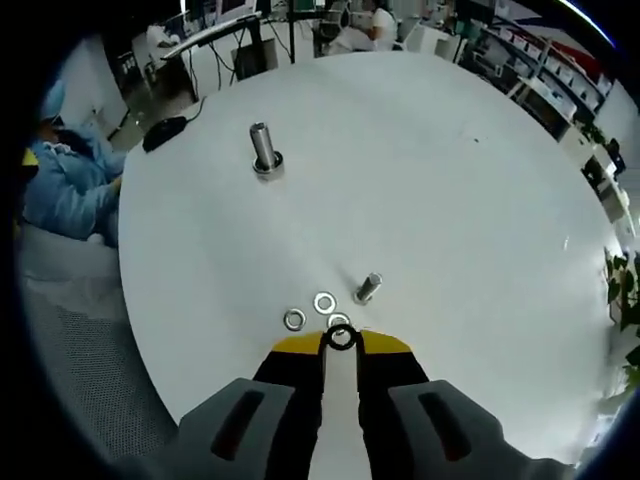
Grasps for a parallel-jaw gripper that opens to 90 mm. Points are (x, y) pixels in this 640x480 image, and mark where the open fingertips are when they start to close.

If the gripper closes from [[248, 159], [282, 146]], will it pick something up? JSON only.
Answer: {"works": true}

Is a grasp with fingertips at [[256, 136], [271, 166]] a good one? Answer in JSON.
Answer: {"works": true}

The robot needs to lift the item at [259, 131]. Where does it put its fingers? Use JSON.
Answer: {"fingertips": [[246, 156], [283, 145]]}

